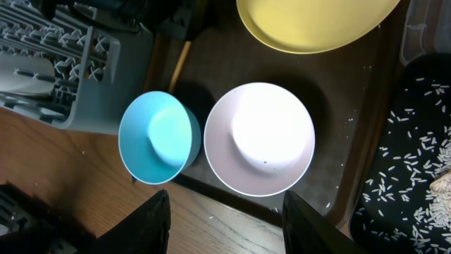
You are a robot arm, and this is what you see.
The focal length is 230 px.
Input: relative position of the brown tray at (339, 80) wrt fingertips in gripper coords
Answer in millimetres.
Output: 128 millimeters right, 11 millimeters up, 182 millimeters forward
Input: How far should the hand move laterally to line up with the blue bowl at (158, 128)? Answer in millimetres.
Output: 100 millimeters left
Input: If I wanted my jaws lined up with the white bowl at (258, 135), how far would I slide sideways? Answer in millimetres.
Output: 42 millimeters right
Input: Question for the scene: gripper goes 490 millimeters ahead in its facing direction — is the blue bowl at (158, 128) still beyond it? Reply YES or NO.
Output: NO
